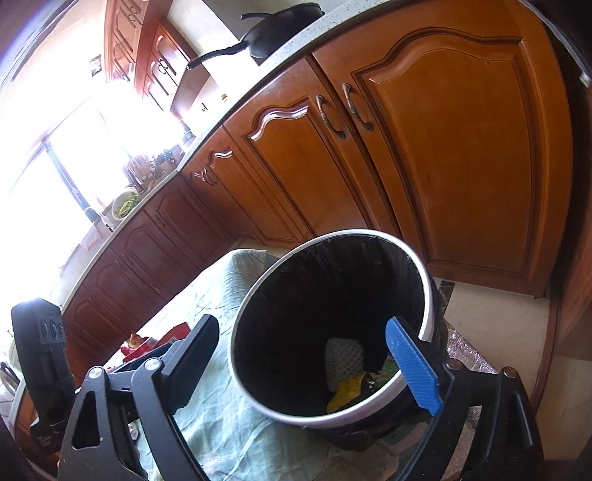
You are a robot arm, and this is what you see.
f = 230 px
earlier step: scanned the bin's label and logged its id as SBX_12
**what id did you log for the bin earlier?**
SBX_12

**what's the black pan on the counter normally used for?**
frying or cooking food

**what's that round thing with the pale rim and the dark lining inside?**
it's a trash bin lined with a black bag.

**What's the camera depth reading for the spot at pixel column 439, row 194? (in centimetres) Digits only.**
40.4

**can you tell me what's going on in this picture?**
a robot gripper is near an open bin with some trash in it, in a kitchen lined with brown wooden cupboards.

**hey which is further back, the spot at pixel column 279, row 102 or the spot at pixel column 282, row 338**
spot at pixel column 279, row 102

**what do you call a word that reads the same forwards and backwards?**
a palindrome

